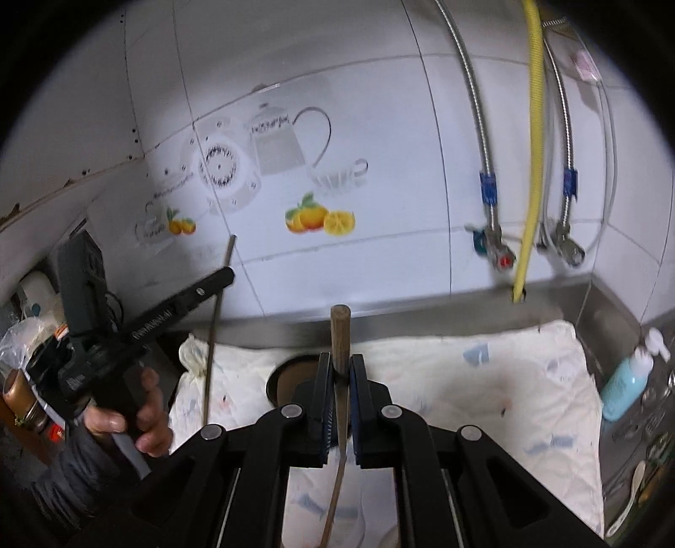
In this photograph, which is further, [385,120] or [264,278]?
[264,278]

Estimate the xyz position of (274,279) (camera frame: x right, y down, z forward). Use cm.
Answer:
(-10.7, -1.8, 42.0)

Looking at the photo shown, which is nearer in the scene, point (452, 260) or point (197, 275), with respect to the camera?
point (452, 260)

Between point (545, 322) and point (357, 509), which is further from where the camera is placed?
point (545, 322)

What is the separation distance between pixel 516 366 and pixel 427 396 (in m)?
0.162

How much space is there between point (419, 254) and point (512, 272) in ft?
0.550

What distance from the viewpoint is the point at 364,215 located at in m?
0.344

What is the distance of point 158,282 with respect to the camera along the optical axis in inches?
18.00

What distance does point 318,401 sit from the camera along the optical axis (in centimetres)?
8.2

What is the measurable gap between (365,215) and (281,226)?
12.3cm

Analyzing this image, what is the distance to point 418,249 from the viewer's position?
362 millimetres

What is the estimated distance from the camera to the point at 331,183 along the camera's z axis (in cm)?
32.4

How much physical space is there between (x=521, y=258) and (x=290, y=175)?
365 mm

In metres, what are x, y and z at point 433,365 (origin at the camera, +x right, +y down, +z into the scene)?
(0.155, 0.123, 0.394)

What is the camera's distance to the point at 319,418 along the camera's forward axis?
0.074 meters

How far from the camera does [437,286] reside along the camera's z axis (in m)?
0.391

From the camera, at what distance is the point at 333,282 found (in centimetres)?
41.0

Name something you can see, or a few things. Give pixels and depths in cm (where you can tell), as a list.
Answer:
- yellow pipe (536, 168): 22.9 cm
- thicker wooden chopstick (340, 333)
- black utensil cup (290, 380)
- quilted mat (485, 380): 34.9 cm
- blue soap bottle (625, 380)
